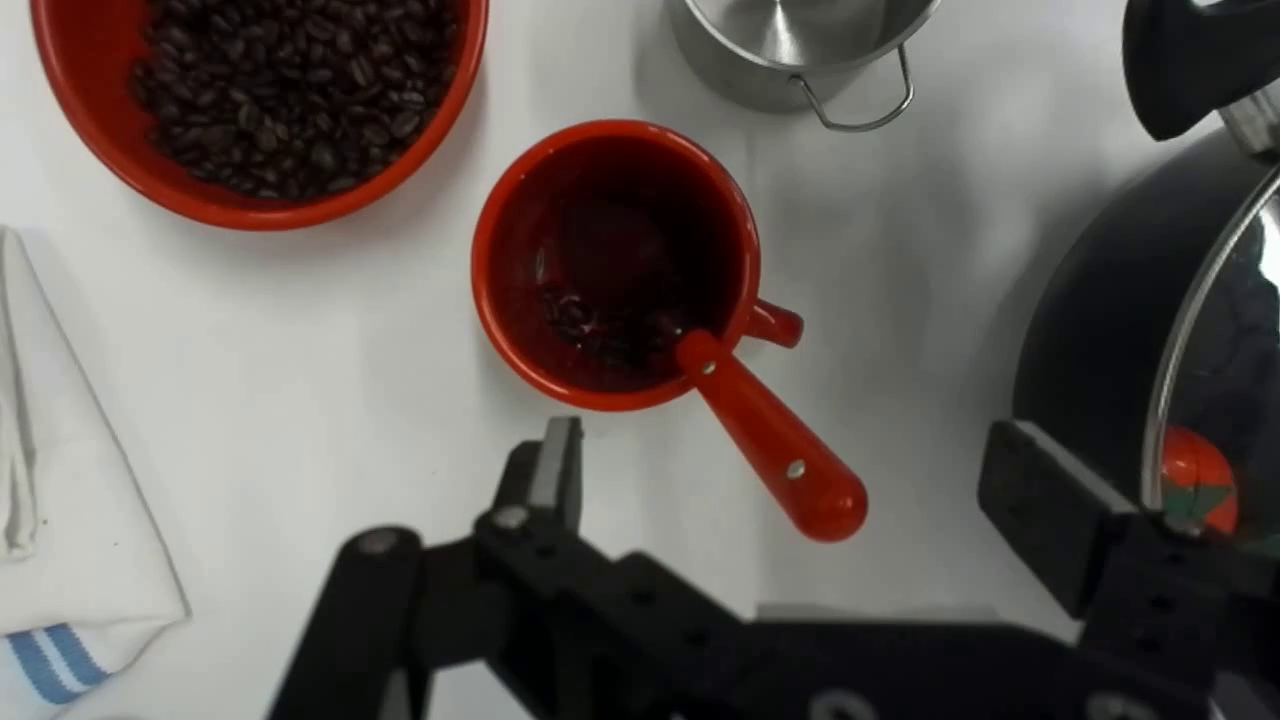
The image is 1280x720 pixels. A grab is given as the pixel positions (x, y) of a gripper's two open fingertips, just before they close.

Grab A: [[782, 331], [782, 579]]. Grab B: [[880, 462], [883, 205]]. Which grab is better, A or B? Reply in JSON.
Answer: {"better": "A", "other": "finger_hits_object"}

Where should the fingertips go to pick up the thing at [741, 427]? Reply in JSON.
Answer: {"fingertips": [[667, 303], [900, 557]]}

